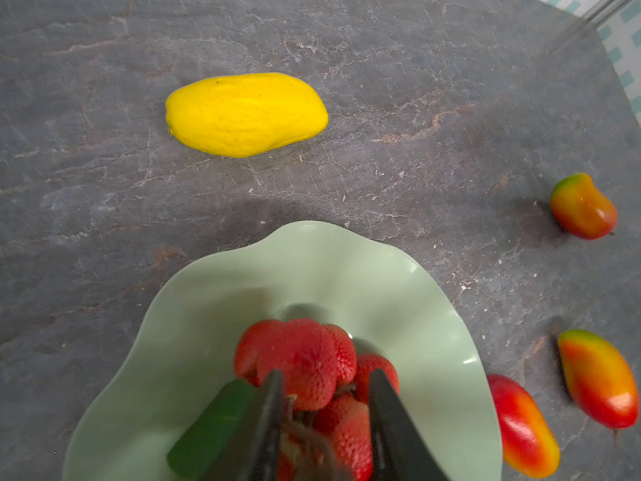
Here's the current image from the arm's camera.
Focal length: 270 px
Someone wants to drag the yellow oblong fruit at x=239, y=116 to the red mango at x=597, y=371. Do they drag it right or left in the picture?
right
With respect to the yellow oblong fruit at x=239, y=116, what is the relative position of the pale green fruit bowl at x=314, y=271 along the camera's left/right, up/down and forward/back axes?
5.4 cm right / 10.2 cm down / 1.1 cm back
